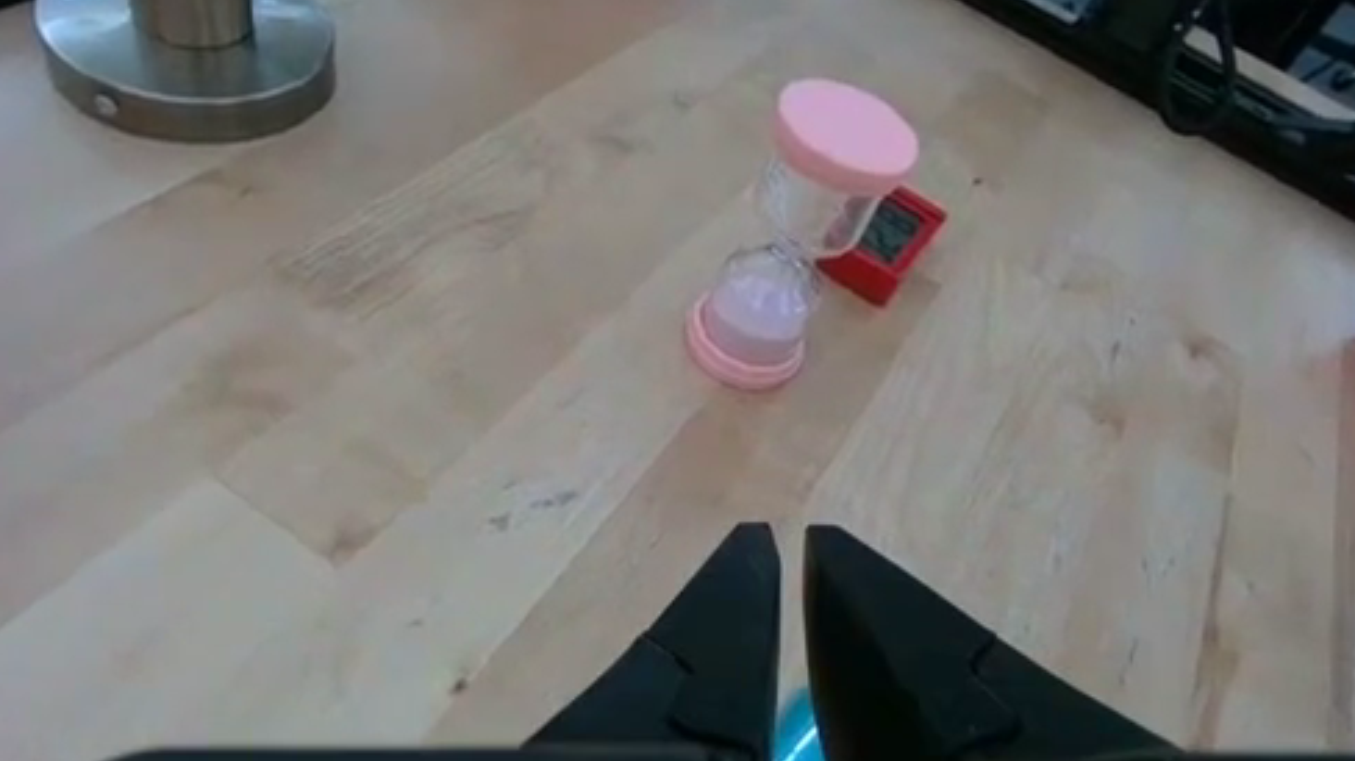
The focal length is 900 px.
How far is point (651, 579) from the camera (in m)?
0.262
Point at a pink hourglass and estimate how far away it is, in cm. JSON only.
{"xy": [848, 143], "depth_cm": 25.5}
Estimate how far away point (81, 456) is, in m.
0.236
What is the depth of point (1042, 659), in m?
0.283
